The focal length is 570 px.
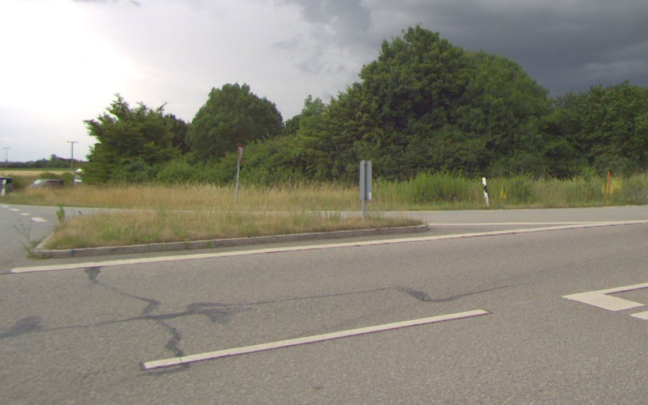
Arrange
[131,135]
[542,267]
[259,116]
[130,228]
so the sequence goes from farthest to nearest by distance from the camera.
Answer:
[259,116] → [131,135] → [130,228] → [542,267]

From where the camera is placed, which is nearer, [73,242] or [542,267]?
[542,267]

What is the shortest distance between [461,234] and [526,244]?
1237 mm

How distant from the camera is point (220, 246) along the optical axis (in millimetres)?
8594

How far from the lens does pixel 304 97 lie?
34225 millimetres

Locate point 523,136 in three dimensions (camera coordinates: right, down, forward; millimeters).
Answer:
(10707, -3366, 29504)

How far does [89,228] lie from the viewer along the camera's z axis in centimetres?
937

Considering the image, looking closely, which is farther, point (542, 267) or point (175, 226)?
point (175, 226)

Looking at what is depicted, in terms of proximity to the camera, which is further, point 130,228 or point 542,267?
point 130,228

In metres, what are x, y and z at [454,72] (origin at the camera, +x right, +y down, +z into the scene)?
(7.51, -7.19, 31.67)

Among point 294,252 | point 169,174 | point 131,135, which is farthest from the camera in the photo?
point 131,135

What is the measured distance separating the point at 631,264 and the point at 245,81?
1570 inches

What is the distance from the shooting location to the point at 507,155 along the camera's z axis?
29.0 meters

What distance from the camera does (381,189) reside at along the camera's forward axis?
21.0 metres

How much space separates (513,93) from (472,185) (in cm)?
1411

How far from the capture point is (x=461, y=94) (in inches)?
1252

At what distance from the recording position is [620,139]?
29.4 m

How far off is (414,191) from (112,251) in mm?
13465

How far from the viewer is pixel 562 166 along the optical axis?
30.4m

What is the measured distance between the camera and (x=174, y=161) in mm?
37365

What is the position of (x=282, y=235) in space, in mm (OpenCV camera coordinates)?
(-692, 521, 9583)

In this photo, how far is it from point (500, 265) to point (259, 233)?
157 inches

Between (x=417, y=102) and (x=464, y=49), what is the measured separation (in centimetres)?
880
